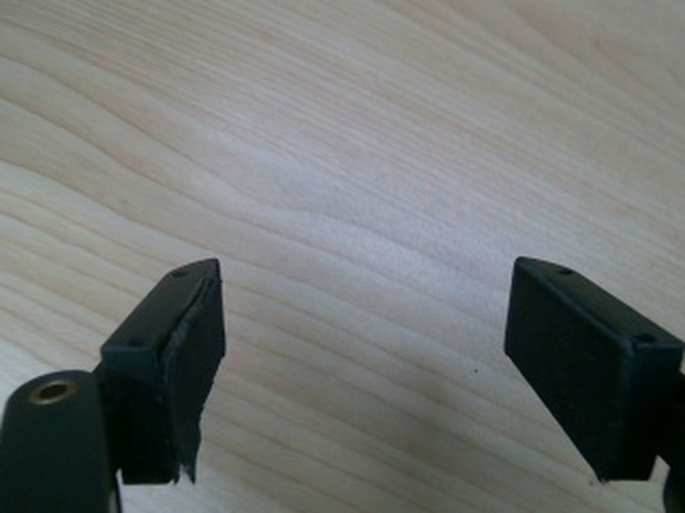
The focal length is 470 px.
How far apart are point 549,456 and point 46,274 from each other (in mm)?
140

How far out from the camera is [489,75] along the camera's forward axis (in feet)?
0.512

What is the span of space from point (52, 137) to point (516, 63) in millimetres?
151

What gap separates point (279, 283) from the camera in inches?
5.02

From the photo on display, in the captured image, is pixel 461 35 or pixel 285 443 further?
pixel 461 35

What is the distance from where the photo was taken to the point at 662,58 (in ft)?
0.537

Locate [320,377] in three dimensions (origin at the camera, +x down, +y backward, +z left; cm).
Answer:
(3.1, -12.0, 0.6)

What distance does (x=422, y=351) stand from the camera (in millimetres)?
125

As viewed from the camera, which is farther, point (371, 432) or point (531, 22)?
point (531, 22)

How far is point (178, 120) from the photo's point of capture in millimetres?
142

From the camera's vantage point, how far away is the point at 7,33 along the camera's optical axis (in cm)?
14.9

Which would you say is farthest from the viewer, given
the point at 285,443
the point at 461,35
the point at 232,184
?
the point at 461,35

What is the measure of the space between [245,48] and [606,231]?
0.128 meters

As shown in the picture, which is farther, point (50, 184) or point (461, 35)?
point (461, 35)

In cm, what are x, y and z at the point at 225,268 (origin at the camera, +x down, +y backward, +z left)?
(0.3, -12.8, 3.2)

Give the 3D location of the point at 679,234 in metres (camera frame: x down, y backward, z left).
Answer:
(-0.007, -0.142, -0.101)

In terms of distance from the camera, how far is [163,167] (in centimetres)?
13.7

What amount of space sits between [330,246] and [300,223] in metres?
0.011

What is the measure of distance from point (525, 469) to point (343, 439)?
46 millimetres

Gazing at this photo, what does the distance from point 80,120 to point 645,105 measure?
7.16 inches

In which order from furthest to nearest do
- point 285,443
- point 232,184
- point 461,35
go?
point 461,35
point 232,184
point 285,443

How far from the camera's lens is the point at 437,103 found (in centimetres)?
15.1

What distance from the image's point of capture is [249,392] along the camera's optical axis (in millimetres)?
118
